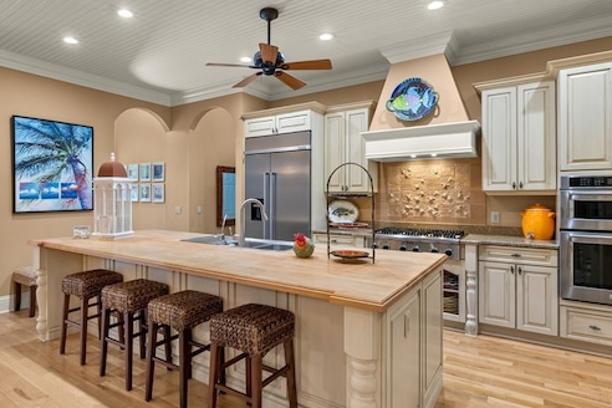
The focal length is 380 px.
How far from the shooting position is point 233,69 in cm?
484

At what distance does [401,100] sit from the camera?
4.25 meters

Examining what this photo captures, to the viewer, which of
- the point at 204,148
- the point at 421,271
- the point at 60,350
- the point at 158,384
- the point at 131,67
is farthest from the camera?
the point at 204,148

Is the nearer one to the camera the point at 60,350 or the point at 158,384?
the point at 158,384

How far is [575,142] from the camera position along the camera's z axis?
11.2 feet

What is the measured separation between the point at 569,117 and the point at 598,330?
1.77 meters

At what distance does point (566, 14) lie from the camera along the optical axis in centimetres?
358

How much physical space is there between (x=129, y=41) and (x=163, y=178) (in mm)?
2854

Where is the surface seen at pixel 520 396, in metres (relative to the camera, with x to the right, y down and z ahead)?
(1.39, 1.26, 2.65)

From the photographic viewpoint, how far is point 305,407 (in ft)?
7.27

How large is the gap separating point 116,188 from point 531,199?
3.99 meters

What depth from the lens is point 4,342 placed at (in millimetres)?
3225

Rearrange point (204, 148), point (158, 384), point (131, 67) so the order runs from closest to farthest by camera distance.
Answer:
point (158, 384) → point (131, 67) → point (204, 148)

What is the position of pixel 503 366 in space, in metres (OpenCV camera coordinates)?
(1.51, 1.25, 3.12)

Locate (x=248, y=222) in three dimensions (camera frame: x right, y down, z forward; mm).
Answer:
(-809, 245, 5240)

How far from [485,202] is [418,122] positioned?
1118 mm

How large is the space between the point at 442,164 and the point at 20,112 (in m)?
4.88

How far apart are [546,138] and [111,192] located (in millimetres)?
3959

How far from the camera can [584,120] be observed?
339 cm

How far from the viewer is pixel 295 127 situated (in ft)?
15.8

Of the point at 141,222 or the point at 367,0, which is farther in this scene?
the point at 141,222

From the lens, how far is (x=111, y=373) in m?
2.74

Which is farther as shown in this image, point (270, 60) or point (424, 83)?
point (424, 83)
